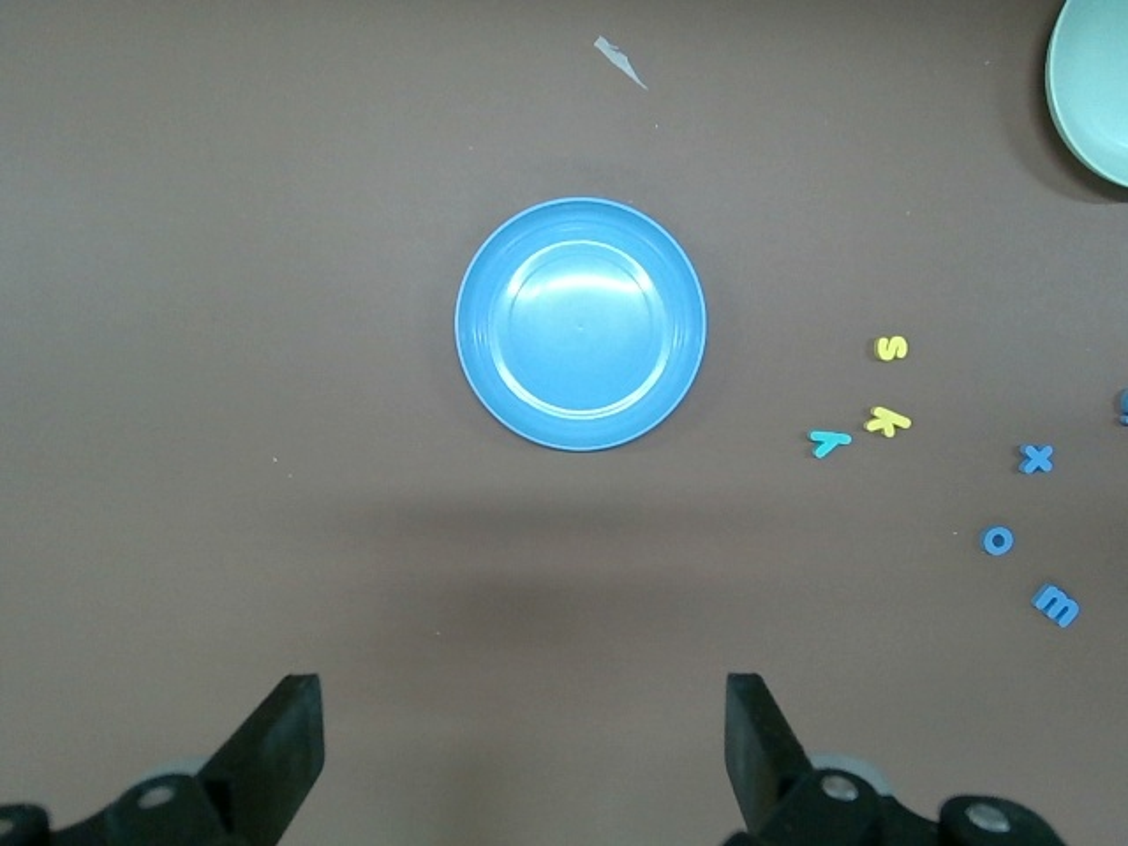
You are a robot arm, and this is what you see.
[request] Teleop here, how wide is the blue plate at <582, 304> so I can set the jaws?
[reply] 197 millimeters.
